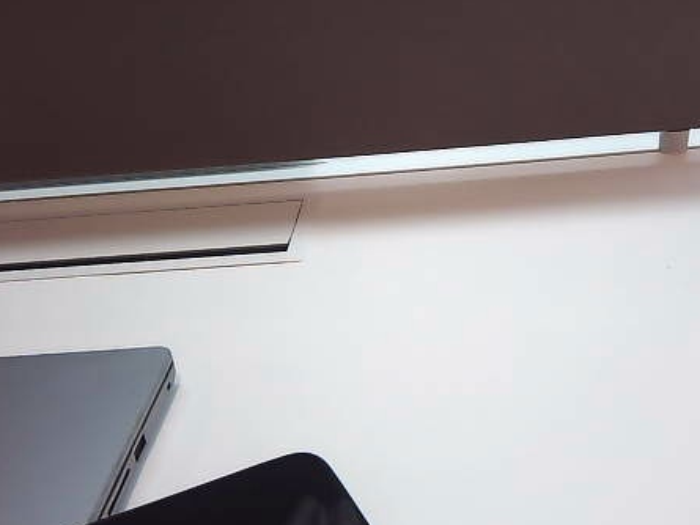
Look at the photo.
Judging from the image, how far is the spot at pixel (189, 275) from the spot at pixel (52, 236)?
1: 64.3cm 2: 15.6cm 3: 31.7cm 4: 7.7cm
2
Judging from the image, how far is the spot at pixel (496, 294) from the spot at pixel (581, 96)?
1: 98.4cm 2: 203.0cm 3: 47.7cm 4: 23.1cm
4
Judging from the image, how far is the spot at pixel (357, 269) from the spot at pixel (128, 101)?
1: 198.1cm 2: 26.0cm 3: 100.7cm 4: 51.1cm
2
